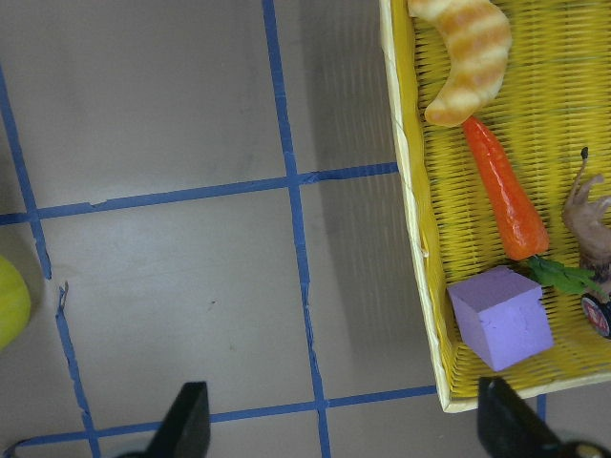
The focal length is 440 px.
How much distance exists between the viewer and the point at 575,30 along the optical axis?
38.0 centimetres

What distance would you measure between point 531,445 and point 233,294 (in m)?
0.346

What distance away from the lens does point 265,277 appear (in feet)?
1.409

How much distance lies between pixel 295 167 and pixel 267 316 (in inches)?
5.88

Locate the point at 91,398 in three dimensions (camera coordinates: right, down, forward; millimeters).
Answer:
(-221, 173, 454)

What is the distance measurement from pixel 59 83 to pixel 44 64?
19 millimetres

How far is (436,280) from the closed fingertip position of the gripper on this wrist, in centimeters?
25.3

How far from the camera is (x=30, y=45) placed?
0.372 m

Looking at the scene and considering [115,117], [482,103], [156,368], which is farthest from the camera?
[156,368]

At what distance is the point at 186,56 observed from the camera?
37.9 cm

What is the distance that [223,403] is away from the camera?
461 millimetres

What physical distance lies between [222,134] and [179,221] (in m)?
0.091

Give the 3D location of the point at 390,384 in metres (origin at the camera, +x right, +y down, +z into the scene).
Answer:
(0.088, 0.160, 0.461)

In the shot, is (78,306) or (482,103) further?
(78,306)

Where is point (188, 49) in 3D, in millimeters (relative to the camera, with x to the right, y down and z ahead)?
(-101, -155, 377)

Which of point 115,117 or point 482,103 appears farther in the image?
point 115,117

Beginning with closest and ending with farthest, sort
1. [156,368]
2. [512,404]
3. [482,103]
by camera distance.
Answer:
[512,404]
[482,103]
[156,368]

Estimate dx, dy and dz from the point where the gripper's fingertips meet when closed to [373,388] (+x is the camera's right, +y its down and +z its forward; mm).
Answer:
(58, 107, 302)

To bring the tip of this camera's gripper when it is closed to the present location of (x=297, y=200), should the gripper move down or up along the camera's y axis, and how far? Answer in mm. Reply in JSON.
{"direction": "up", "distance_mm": 85}

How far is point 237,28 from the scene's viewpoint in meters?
0.375

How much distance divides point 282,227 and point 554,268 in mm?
246

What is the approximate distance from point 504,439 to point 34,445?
0.512 meters

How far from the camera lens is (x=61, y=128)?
38.9cm

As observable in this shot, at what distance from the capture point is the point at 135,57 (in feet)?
1.239

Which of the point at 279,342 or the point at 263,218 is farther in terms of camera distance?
the point at 279,342

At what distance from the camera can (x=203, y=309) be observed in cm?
43.5

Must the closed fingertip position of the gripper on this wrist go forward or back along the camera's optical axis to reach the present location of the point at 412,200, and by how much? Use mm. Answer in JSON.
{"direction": "forward", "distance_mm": 185}
